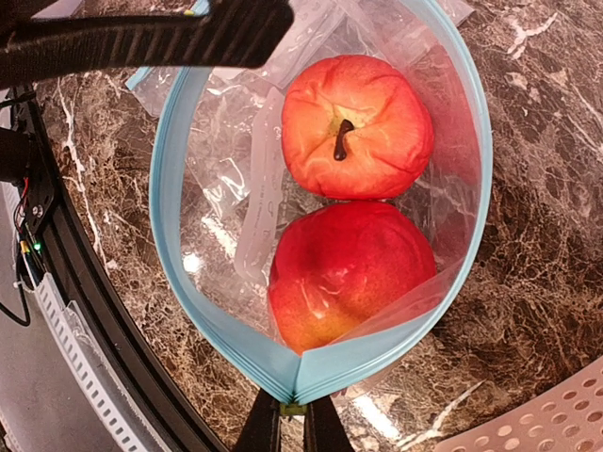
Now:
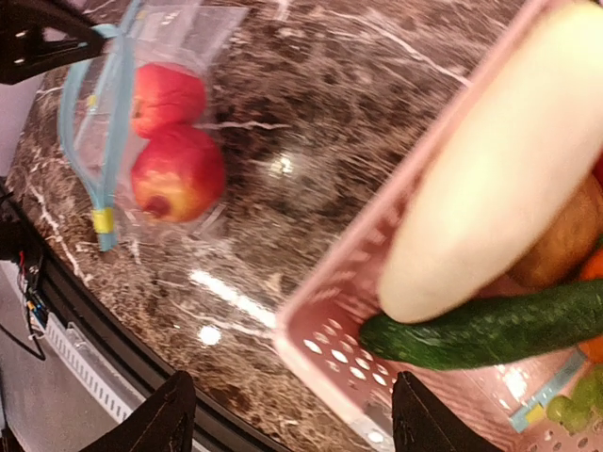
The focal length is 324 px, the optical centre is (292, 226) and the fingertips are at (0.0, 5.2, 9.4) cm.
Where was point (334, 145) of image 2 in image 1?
[525, 279]
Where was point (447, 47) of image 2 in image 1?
out of view
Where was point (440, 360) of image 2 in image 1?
out of view
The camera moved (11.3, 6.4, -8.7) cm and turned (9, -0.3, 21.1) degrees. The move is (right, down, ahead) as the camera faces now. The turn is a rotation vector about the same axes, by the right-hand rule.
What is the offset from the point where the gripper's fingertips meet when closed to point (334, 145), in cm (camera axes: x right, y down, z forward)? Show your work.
Match in image 1: (525, 279)
Lens distortion: too large to triangulate
Depth ≈ 23.8 cm
Right of the camera ≈ 3.1 cm
Down from the camera ≈ -6.1 cm
Offset = (right, down, depth) − fingertips = (3.1, -6.1, 23.8) − (0.0, 5.2, 9.4) = (3.1, -11.3, 14.4) cm
Between the fingers? no
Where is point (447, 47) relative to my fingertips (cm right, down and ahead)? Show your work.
Match in image 1: out of view, so can't triangulate
Depth ≈ 21.3 cm
Right of the camera ≈ 12.5 cm
Down from the camera ≈ -14.5 cm
Offset = (right, down, depth) − fingertips = (12.5, -14.5, 21.3) − (0.0, 5.2, 9.4) = (12.5, -19.7, 11.9) cm
Between the fingers? no
